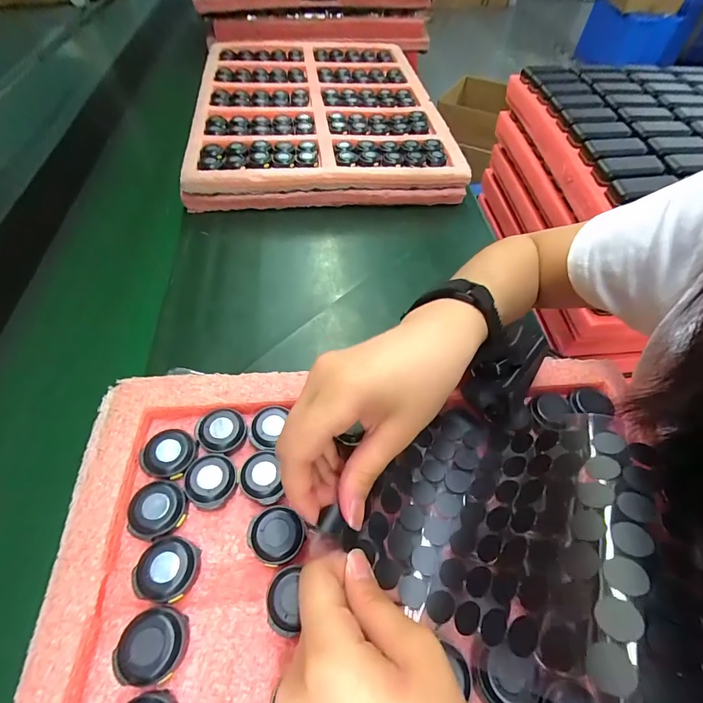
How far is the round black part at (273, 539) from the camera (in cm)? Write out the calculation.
Endpoints: (276, 506), (276, 566)
Real span ≈ 3.4 cm
Span in the image = 566 - 506 = 60 px
Focal length ≈ 380 px
Depth = focal length * real span / span in the image = 380 * 3.4 / 60 = 21.5 cm
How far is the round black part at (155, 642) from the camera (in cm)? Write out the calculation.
Endpoints: (152, 607), (152, 686)
Real span ≈ 3.7 cm
Span in the image = 686 - 607 = 79 px
Depth = focal length * real span / span in the image = 380 * 3.7 / 79 = 17.8 cm
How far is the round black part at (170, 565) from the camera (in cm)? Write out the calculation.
Endpoints: (133, 571), (199, 571)
Real span ≈ 3.4 cm
Span in the image = 199 - 133 = 66 px
Depth = focal length * real span / span in the image = 380 * 3.4 / 66 = 19.6 cm
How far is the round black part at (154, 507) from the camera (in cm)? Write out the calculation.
Endpoints: (127, 510), (186, 510)
Real span ≈ 3.3 cm
Span in the image = 186 - 127 = 59 px
Depth = focal length * real span / span in the image = 380 * 3.3 / 59 = 21.3 cm
